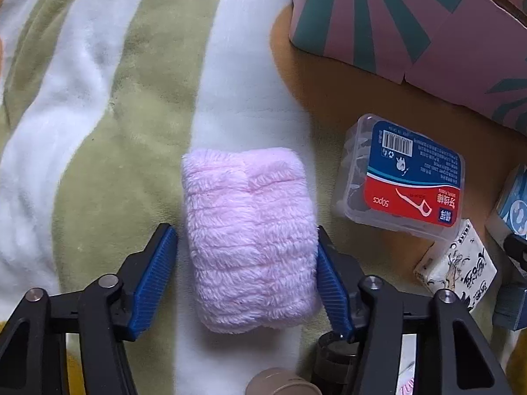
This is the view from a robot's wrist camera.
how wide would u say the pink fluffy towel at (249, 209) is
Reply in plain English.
Something like 0.049 m.
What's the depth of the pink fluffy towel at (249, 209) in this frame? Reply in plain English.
Somewhere near 0.101 m.
